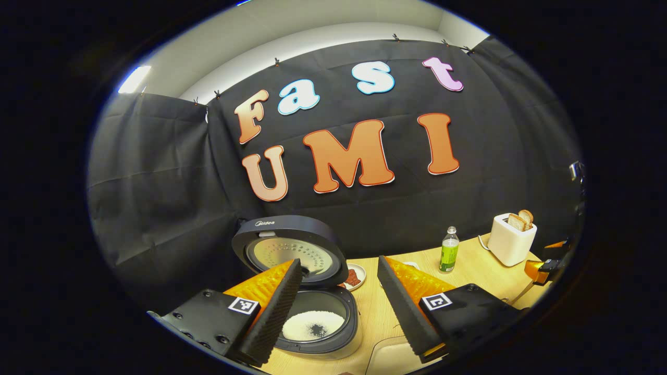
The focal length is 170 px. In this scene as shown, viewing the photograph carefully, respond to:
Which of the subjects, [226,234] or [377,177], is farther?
[226,234]

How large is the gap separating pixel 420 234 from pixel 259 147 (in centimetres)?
96.3

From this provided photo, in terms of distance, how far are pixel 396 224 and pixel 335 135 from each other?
0.52m

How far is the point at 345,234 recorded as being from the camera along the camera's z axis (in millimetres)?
783

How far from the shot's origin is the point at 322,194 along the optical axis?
766 millimetres

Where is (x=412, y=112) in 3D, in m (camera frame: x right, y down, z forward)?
(0.339, -0.377, 0.575)

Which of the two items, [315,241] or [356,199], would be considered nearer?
[315,241]

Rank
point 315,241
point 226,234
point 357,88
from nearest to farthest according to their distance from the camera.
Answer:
1. point 315,241
2. point 357,88
3. point 226,234

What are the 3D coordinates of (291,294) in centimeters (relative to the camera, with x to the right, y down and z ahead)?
(-3.1, 9.0, 10.0)

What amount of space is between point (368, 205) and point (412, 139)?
379 millimetres

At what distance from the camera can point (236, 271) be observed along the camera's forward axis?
81.3 centimetres

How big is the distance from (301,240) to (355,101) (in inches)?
26.53

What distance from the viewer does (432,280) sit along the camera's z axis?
0.271 feet

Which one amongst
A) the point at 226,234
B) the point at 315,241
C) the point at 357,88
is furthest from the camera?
the point at 226,234

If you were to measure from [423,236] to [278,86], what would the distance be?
116.4 centimetres

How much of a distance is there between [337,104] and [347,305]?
2.683 feet

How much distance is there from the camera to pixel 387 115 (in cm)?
60.7

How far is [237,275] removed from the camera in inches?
31.85

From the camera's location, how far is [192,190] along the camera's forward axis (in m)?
0.69

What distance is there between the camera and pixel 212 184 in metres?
0.85

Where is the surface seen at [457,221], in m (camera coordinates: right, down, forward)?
(0.599, 0.170, 0.622)

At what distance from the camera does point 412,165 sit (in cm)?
63.0
